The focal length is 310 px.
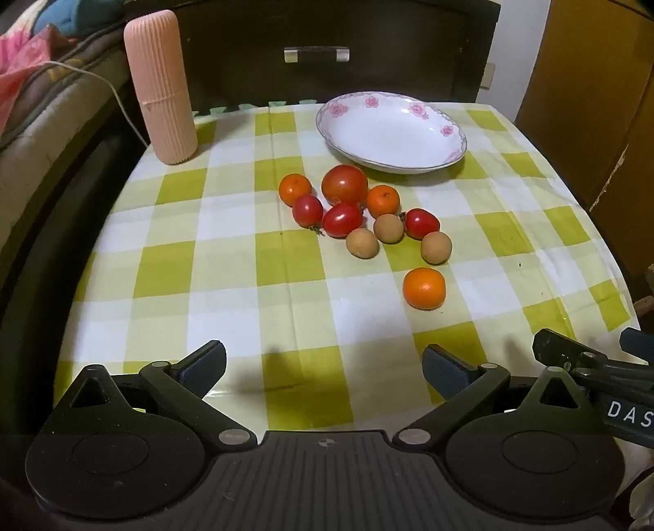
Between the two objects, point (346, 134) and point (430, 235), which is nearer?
point (430, 235)

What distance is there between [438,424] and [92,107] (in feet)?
1.471

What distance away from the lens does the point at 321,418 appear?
0.185m

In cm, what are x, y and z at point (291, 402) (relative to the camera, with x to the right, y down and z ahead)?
(-2.3, 8.3, 19.0)

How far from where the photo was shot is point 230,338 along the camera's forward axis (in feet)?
0.697

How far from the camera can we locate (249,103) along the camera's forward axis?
1.326 feet

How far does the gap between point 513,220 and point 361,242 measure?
18.9cm

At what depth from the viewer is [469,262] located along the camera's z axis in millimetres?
260

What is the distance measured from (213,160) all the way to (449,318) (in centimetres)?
30.4

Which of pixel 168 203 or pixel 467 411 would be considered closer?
pixel 467 411

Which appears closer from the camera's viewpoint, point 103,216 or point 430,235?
point 430,235

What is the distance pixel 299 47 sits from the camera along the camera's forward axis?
33.8 centimetres

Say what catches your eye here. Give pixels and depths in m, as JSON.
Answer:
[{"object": "fruits", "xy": [344, 220], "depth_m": 0.254}]

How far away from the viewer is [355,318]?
0.227 metres

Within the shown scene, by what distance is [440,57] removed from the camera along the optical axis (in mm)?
356

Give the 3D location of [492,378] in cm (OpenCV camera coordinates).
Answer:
(5.2, 3.2, 8.2)

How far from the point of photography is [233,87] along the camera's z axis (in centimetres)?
37.9

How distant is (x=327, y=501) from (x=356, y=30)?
0.476m
